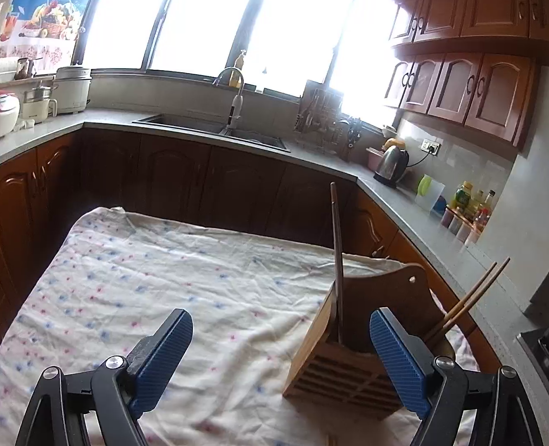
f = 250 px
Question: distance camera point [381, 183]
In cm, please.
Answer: 130.0 centimetres

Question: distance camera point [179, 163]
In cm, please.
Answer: 111.3 centimetres

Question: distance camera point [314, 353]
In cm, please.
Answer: 20.5 centimetres

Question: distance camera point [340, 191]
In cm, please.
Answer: 123.3 centimetres

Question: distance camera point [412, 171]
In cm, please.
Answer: 153.7 centimetres

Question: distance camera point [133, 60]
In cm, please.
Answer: 140.3 centimetres

